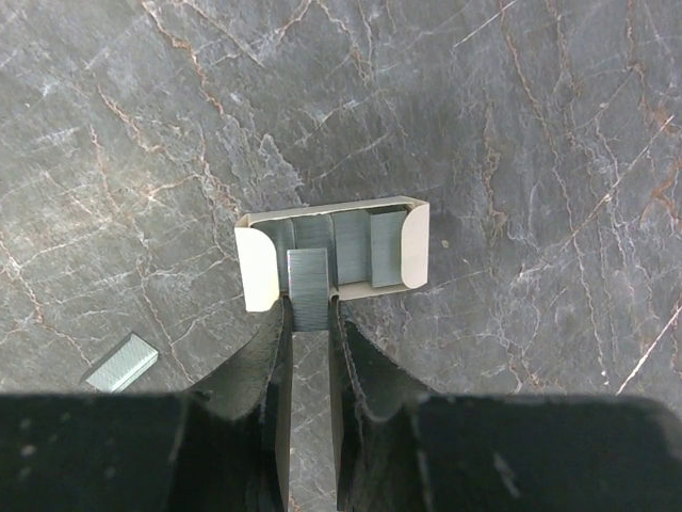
I'd like the distance from the camera to the surface at x=488, y=214.
A) 175mm B) 478mm C) 289mm
A
Determine whether the surface at x=659, y=366 is located at a distance greater than 540mm from the camera.
A) Yes B) No
B
Looking at this photo, what's the depth of the surface at x=107, y=59?
A) 45mm B) 126mm C) 75mm D) 27mm
B
